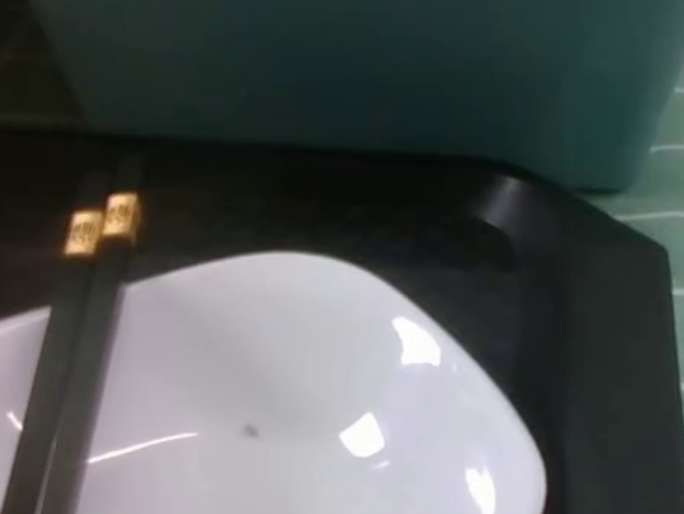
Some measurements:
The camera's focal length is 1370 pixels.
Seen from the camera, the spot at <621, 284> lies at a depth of 0.32 m.
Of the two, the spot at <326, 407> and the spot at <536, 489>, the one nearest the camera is the spot at <536, 489>.
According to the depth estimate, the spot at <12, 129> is 0.42 m from the camera.
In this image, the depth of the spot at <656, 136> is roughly 0.44 m.
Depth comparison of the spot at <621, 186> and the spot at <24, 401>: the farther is the spot at <621, 186>.
